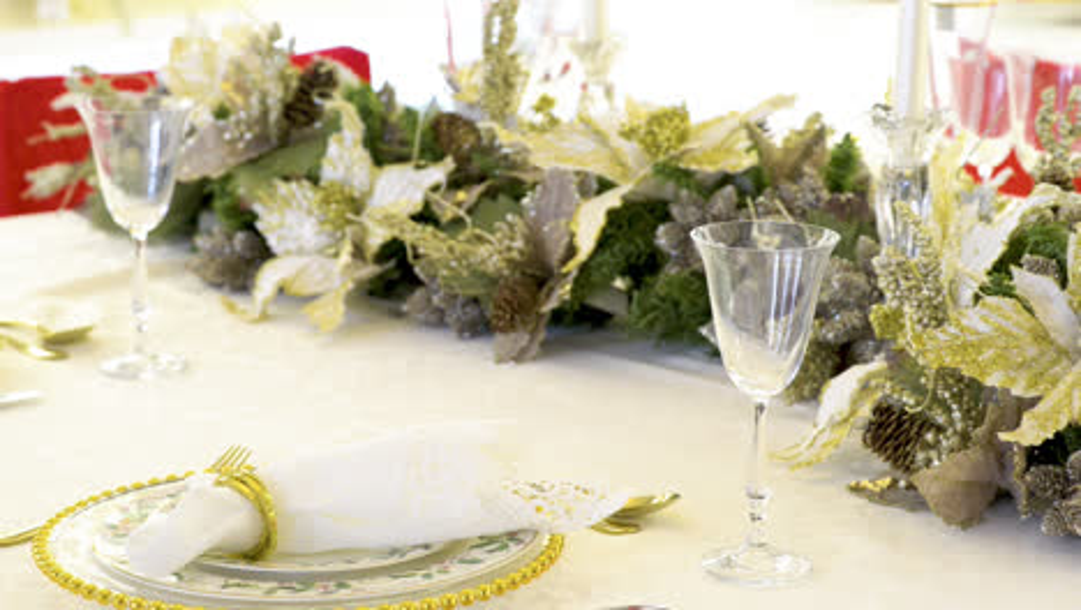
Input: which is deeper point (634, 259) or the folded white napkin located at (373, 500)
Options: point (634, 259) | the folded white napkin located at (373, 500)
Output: point (634, 259)
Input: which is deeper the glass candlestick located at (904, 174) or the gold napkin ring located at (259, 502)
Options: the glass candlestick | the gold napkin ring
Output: the glass candlestick
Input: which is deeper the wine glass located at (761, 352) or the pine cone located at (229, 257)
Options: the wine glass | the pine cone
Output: the pine cone
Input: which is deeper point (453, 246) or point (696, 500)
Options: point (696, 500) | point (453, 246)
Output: point (453, 246)
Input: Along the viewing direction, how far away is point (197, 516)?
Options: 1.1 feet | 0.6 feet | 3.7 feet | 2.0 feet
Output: 3.7 feet
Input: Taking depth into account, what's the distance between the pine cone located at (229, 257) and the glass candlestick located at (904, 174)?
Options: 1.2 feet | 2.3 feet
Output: 2.3 feet
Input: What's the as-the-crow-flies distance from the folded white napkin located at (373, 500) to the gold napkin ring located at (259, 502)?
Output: 0.2 feet
